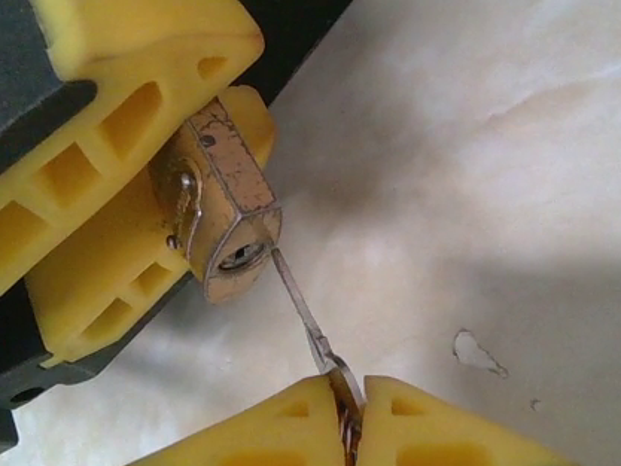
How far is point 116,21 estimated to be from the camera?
0.253 feet

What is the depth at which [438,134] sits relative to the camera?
0.123m

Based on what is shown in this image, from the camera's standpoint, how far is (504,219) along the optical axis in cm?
10.7

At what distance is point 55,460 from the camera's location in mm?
218

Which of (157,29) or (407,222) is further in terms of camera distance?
(407,222)

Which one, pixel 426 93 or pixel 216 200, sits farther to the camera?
pixel 426 93

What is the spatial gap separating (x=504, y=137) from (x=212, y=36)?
58 mm

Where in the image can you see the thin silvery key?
(307,323)

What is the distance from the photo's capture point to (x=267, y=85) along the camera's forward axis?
16.4 centimetres

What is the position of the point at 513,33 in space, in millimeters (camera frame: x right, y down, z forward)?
(41, -40, 114)

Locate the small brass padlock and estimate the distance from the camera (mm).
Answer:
[225, 191], 94 mm

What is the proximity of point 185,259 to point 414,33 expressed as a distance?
0.074 m

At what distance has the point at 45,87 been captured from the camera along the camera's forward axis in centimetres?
7.1

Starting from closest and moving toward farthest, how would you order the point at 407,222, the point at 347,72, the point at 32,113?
the point at 32,113
the point at 407,222
the point at 347,72

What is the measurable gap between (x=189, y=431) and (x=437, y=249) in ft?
0.293

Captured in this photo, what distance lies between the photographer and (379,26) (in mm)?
145

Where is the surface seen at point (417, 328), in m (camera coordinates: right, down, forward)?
(0.021, 0.019, 0.116)

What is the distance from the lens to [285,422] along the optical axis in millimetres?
79

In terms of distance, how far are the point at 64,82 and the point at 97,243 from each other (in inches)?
1.74
